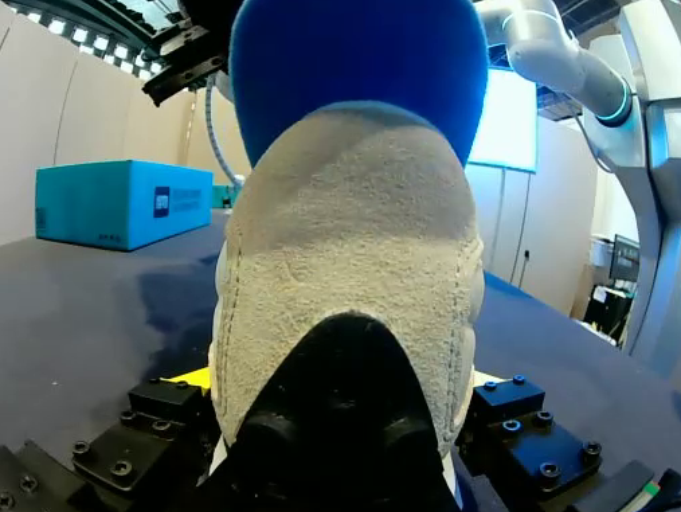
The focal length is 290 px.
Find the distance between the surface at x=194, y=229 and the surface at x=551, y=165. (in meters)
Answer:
2.650
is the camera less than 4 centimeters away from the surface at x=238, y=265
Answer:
No.
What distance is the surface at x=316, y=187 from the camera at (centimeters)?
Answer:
6.4
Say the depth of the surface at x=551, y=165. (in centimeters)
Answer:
189.7
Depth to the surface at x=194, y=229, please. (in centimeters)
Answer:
59.7
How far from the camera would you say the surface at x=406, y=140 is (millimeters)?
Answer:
65
